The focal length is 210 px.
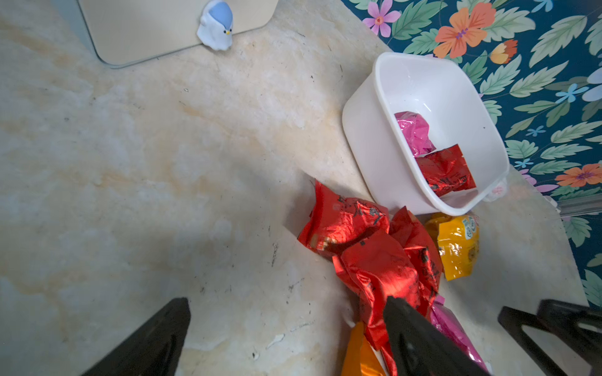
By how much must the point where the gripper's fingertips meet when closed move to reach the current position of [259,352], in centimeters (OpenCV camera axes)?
(-2.2, 5.3, 4.7)

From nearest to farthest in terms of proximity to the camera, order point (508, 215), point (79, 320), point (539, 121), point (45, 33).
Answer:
point (79, 320) → point (45, 33) → point (508, 215) → point (539, 121)

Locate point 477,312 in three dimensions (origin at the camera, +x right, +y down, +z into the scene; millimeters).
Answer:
(237, 149, 269)

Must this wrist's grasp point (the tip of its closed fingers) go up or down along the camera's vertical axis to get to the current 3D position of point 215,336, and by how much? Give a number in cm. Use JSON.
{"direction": "down", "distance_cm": 3.7}

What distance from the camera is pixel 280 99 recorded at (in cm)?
21.8

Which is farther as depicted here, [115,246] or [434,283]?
[434,283]

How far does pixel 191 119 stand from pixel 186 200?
0.206 feet

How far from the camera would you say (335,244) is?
167mm

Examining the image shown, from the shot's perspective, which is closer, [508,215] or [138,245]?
[138,245]

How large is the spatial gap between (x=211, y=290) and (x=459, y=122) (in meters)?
0.379

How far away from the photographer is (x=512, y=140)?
1.599ft

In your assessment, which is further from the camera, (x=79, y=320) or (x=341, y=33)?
(x=341, y=33)

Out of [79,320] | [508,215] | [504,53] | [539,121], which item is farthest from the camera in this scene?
[539,121]

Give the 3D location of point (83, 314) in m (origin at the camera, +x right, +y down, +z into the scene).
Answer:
(-0.110, 0.062, 0.110)

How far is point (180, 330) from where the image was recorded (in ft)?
0.296

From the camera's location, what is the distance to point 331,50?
287 mm

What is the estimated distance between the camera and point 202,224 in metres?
0.149

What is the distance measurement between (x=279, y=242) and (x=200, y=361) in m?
0.085

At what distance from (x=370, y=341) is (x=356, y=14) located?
45.6cm

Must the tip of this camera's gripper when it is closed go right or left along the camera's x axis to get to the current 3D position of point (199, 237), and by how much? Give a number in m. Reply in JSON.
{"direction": "left", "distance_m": 0.065}

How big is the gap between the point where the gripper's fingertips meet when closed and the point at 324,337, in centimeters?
9.6

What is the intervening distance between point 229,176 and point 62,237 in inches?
3.89

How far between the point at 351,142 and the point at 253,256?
15.4cm

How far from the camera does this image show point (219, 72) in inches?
7.59

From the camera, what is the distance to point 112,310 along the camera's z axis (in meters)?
0.115

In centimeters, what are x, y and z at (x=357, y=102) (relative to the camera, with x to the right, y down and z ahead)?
(6.7, -8.4, 21.8)

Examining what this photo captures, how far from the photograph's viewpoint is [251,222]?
0.166 meters
